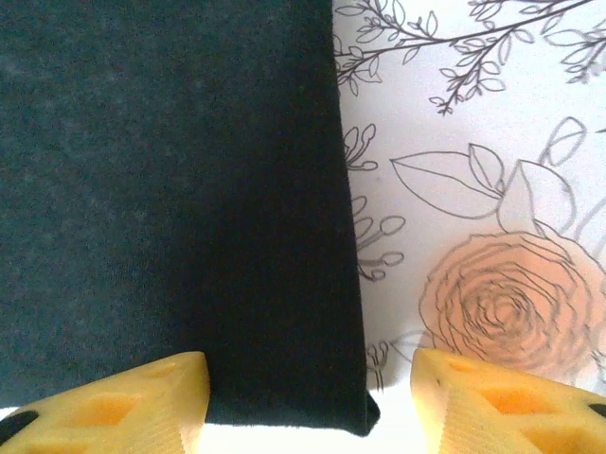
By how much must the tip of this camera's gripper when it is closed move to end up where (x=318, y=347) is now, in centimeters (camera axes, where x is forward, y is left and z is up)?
(0.3, -0.2, 0.4)

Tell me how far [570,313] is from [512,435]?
42 millimetres

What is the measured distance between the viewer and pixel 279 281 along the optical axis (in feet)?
0.313

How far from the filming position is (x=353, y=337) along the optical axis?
95 millimetres

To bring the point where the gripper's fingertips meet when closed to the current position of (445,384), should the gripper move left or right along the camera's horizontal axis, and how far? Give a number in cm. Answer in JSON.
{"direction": "right", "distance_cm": 2.7}

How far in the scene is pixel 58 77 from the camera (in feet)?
0.312

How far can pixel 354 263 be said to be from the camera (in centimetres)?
9.2

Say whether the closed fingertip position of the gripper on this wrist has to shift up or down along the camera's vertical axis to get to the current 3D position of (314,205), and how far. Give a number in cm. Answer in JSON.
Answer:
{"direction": "up", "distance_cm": 4.1}

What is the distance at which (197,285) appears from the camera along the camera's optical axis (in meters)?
0.098

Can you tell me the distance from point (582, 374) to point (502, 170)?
0.051m

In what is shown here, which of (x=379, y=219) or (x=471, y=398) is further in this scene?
(x=379, y=219)

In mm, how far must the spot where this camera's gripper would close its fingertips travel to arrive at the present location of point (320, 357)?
4

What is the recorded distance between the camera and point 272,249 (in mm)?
95

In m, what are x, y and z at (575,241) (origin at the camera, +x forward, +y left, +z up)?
(0.080, -0.059, -0.003)

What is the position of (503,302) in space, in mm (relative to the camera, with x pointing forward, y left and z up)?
(86, -46, -18)

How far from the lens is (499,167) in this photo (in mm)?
82

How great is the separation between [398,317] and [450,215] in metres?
0.029

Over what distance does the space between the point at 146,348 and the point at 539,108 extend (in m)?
0.113

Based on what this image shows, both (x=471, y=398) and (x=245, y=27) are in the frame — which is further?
(x=245, y=27)

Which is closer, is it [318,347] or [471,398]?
[471,398]

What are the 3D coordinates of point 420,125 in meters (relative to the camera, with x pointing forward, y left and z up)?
(0.085, -0.026, 0.023)

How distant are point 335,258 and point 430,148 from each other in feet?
0.113

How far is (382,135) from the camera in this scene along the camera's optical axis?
0.087 m

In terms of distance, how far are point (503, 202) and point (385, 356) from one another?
4.8cm

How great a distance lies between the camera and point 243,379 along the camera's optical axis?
3.94 inches
